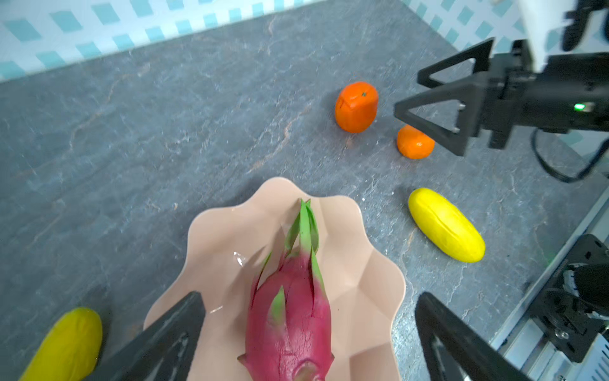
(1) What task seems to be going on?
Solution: Sorting fruit into a bowl
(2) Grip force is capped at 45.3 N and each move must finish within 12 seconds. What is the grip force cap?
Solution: 45.3 N
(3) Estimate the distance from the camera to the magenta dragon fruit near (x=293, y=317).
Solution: Around 7 inches.
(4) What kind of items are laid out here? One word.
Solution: Fruit
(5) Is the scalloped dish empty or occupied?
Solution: The scalloped dish is occupied, with an item lying in it.
